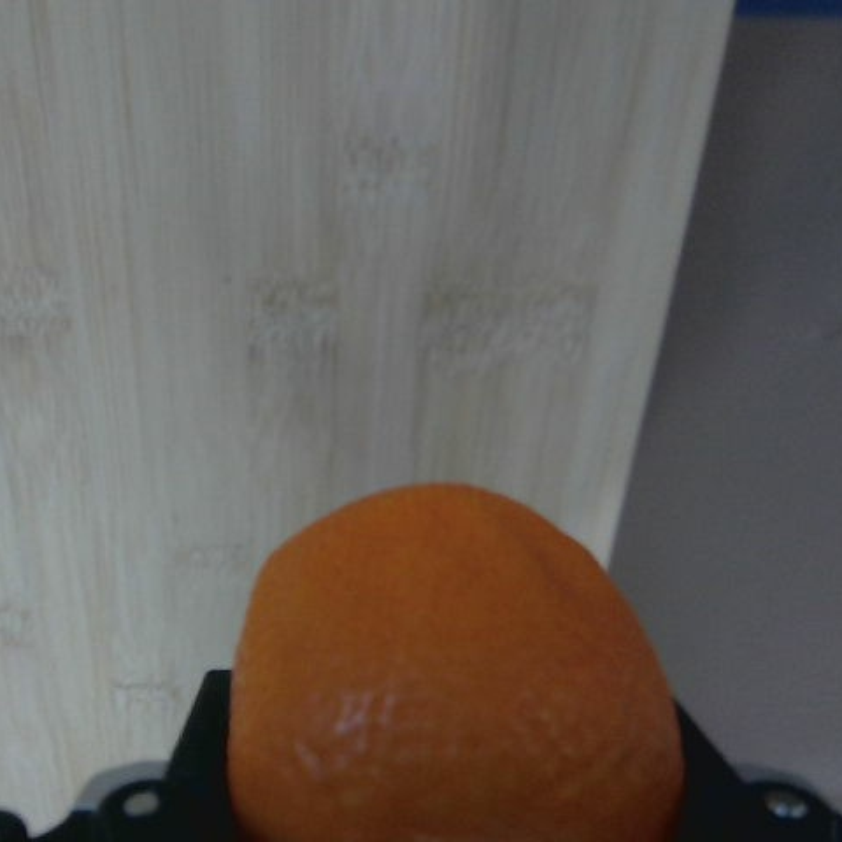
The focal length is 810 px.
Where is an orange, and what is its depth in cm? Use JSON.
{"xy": [449, 693], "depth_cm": 10.6}
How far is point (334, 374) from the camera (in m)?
0.202
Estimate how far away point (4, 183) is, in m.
0.180
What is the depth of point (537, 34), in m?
0.167
